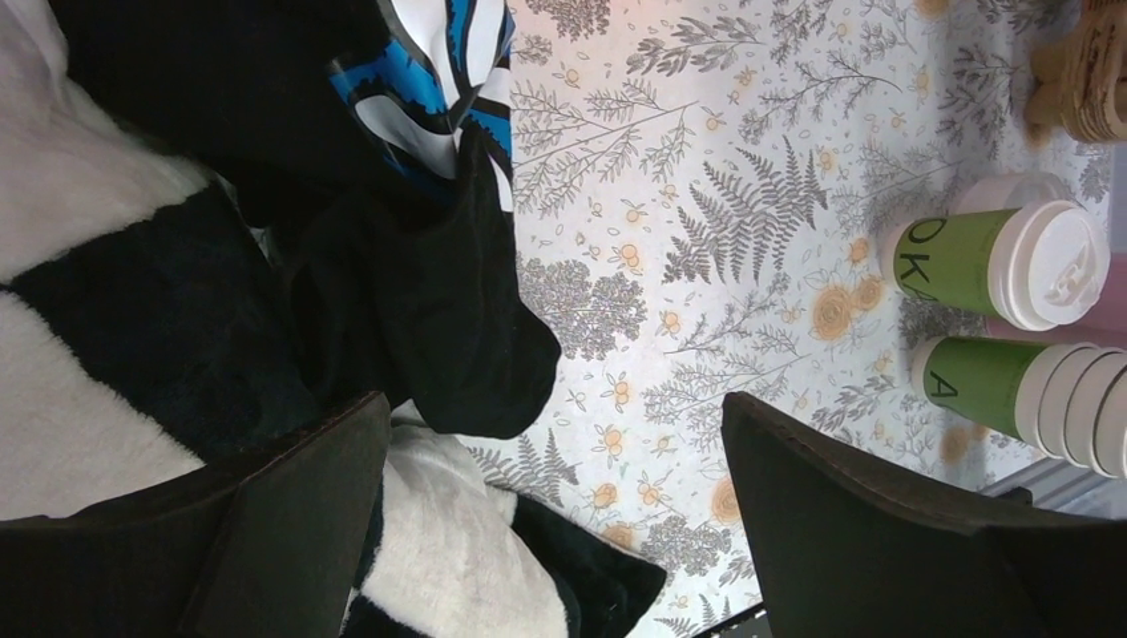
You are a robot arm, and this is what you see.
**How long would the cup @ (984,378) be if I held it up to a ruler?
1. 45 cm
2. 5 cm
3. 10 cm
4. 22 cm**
3. 10 cm

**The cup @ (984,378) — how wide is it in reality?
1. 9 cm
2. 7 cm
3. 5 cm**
2. 7 cm

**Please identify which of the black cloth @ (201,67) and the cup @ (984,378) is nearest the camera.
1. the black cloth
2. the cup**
1. the black cloth

